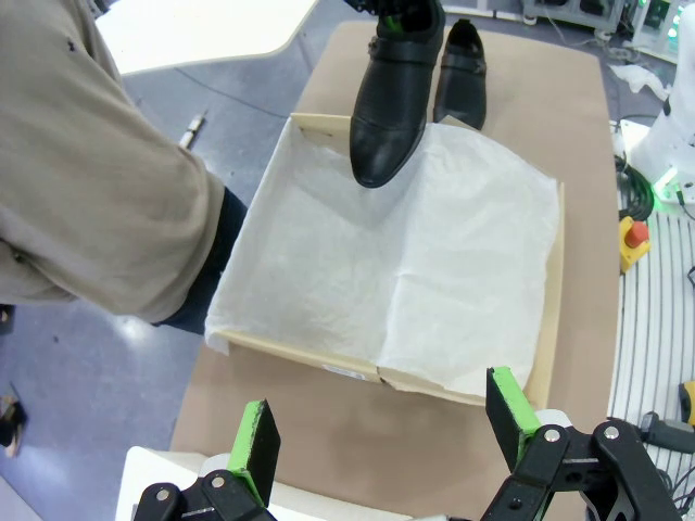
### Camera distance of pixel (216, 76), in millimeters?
2045

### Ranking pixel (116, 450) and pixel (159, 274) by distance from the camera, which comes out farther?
pixel (116, 450)

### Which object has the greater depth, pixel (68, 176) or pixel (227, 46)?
pixel (227, 46)

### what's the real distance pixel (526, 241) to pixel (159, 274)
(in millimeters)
500

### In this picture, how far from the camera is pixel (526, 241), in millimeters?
411

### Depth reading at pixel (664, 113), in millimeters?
536

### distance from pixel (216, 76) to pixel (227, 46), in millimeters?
1625

